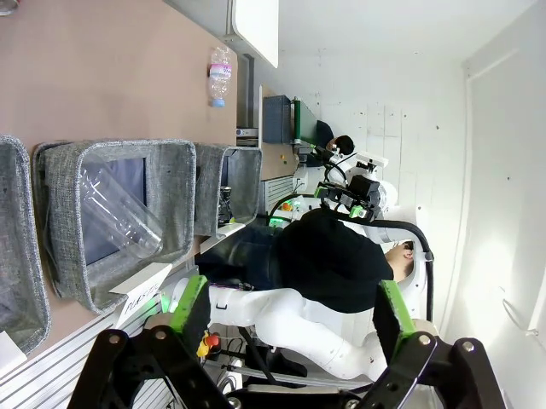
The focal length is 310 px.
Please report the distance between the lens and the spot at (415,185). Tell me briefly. Around 290.2 cm.
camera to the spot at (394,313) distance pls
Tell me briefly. About 11.0 cm.
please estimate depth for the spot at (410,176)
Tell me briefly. About 291.0 cm.
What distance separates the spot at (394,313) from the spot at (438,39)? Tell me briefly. Looks like 306.4 cm.
